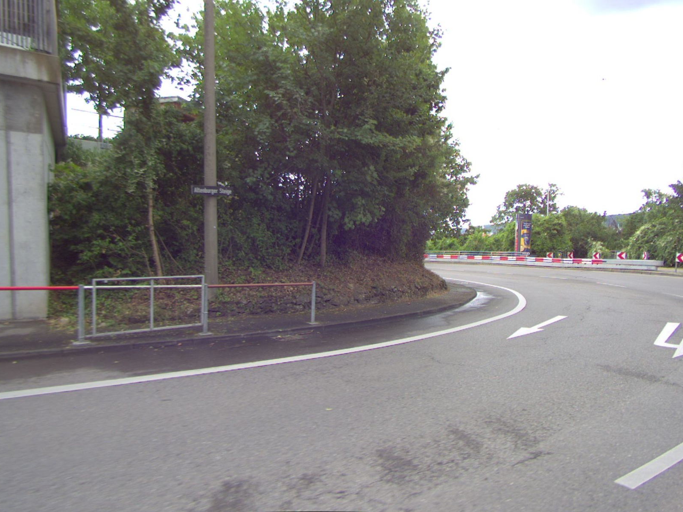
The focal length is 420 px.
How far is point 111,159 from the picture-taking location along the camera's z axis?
27.0 feet

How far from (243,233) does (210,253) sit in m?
1.01

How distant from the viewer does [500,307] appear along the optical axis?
1358 cm

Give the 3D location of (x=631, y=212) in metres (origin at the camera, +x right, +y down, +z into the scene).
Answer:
(33.56, -4.85, 50.80)

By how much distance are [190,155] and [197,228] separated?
1701 mm

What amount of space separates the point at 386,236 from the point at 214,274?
31.1 feet

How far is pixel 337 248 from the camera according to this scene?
47.3 feet

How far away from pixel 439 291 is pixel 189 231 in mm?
11044

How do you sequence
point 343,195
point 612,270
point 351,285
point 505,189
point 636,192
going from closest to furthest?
1. point 343,195
2. point 351,285
3. point 612,270
4. point 636,192
5. point 505,189

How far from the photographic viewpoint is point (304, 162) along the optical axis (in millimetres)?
11221

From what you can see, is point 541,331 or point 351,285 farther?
point 351,285

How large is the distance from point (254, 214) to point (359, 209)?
125 inches

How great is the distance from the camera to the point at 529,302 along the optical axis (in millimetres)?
14933

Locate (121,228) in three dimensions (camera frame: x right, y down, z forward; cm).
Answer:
(-511, -62, 949)

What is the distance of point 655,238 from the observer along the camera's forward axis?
111ft

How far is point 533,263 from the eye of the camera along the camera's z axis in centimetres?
3829

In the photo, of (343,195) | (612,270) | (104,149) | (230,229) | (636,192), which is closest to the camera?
(104,149)

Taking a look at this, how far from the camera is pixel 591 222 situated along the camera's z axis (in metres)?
51.6

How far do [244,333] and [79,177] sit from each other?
4.67 meters

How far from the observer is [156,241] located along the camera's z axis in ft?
32.2

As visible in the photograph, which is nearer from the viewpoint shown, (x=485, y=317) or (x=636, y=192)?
(x=485, y=317)

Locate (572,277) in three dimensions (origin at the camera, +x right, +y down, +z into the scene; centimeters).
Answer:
(1371, 127, 2579)

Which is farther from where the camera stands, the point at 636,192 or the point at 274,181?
the point at 636,192
